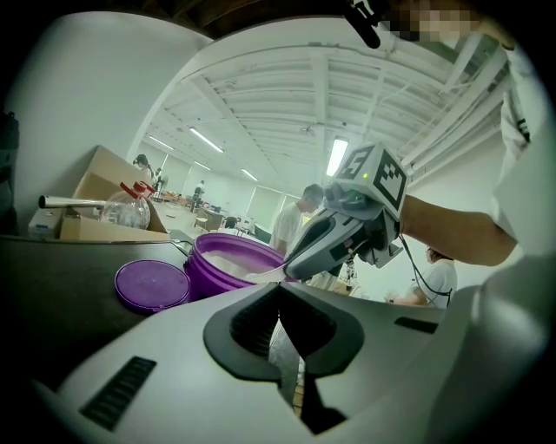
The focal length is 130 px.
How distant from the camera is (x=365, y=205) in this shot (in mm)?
129

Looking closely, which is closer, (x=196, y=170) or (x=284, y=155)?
(x=284, y=155)

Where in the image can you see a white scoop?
(261, 275)

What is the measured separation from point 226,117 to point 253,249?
2691mm

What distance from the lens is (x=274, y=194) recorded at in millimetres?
4950

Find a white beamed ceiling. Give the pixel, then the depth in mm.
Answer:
(287, 103), 1500 mm

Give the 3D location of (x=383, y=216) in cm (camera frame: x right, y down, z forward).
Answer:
(11.2, -0.3, 11.5)

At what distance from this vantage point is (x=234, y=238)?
257 mm

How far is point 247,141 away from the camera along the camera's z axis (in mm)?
2854

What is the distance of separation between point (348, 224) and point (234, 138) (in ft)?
12.030

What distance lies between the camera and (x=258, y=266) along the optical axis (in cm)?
24.7

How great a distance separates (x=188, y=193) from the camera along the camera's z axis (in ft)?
15.165

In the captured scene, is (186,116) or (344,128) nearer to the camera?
(344,128)

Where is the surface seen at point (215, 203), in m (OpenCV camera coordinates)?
(-2.310, -0.603, 4.764)

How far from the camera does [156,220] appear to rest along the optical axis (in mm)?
695

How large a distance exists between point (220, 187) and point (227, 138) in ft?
6.948

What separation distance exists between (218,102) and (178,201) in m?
4.283

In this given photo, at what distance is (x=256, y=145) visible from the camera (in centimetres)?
306.4

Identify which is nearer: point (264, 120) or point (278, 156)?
point (264, 120)
